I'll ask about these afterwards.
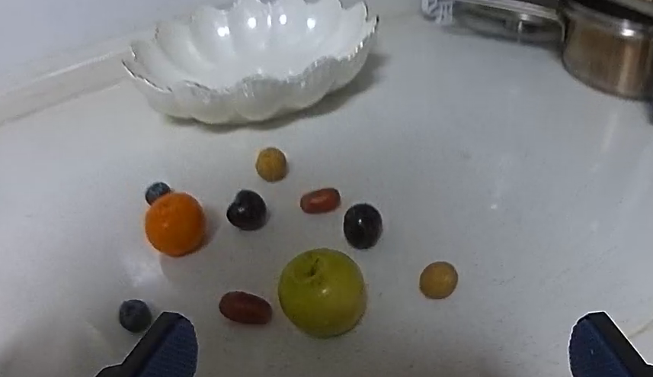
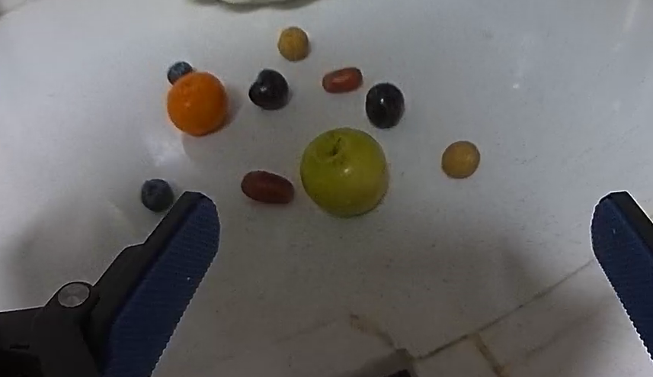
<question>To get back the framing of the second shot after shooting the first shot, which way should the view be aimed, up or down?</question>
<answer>down</answer>
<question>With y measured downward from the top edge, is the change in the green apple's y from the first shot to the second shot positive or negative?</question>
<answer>negative</answer>
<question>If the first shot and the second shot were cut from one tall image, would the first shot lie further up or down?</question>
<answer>up</answer>
